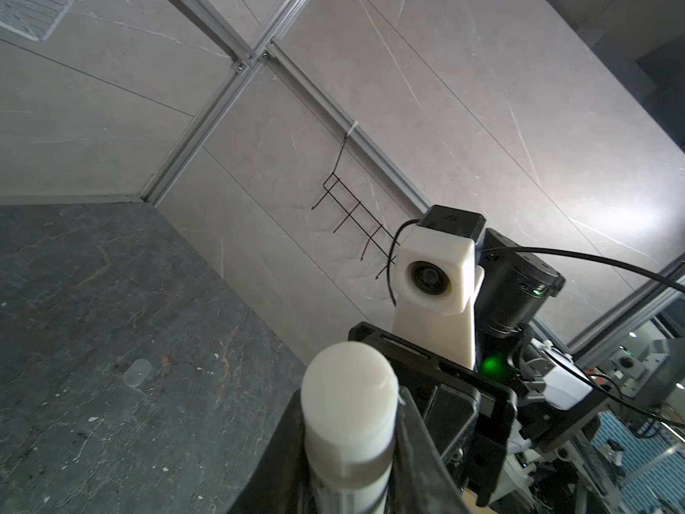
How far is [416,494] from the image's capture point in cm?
6.3

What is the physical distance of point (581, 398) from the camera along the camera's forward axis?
0.39 m

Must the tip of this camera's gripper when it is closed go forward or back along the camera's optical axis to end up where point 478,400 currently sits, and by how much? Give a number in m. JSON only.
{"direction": "forward", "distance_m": 0.048}

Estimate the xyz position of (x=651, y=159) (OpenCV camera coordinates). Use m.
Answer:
(0.673, -0.198, 0.592)

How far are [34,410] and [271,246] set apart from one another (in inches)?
19.54

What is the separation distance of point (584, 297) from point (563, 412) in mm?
398

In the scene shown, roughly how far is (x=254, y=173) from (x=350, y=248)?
30.7 cm

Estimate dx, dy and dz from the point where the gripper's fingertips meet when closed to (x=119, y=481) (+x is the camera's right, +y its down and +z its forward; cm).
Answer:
(-25.4, 19.0, 24.9)

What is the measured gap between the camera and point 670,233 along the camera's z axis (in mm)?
613

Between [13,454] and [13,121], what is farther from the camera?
[13,121]

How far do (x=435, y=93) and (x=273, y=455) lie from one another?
73.0 cm

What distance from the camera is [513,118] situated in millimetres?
621

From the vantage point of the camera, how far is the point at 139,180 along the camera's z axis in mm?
711

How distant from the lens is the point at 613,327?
0.65 meters

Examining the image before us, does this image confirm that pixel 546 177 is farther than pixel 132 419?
Yes

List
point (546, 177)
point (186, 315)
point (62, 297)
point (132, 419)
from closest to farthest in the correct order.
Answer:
point (132, 419), point (62, 297), point (186, 315), point (546, 177)

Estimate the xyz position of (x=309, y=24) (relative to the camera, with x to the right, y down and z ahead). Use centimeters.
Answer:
(-7.7, -51.2, 65.4)

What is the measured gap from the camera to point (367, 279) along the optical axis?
743mm

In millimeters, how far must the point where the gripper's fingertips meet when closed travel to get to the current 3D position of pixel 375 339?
86

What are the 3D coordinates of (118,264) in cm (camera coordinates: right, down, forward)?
(-41.0, 1.1, 54.1)

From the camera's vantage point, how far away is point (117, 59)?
1.521 feet

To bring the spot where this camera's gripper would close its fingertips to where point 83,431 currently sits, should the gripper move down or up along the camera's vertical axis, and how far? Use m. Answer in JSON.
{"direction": "down", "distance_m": 0.142}

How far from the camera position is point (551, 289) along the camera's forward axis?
8.38 inches

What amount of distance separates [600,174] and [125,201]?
1083 mm

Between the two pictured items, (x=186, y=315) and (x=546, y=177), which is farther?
(x=546, y=177)

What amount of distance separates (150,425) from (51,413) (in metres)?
0.10

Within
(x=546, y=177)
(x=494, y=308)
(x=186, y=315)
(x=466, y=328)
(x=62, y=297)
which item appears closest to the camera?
(x=466, y=328)
